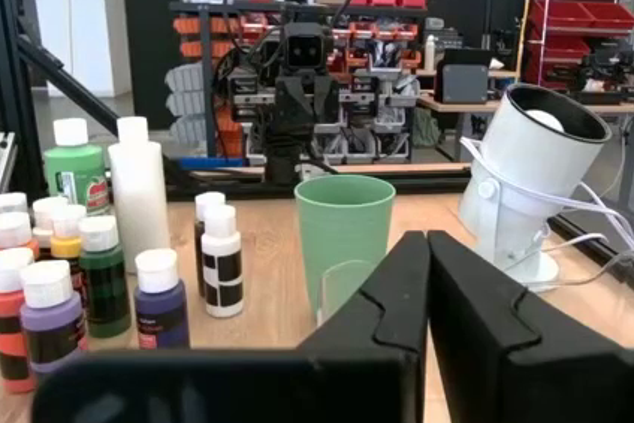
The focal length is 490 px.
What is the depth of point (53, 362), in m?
0.317
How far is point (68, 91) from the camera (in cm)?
66.4
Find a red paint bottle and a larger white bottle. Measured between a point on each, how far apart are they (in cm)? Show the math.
Red paint bottle: pixel (9, 260), depth ~ 32.9 cm
Larger white bottle: pixel (139, 196), depth ~ 49.0 cm
Difference across the image ~ 3.6 cm
Depth difference = 49.0 - 32.9 = 16.1 cm
Distance = sqrt(difference across the image**2 + depth difference**2) = sqrt(3.6**2 + 16.1**2) = 16.5 cm
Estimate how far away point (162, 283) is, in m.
0.334
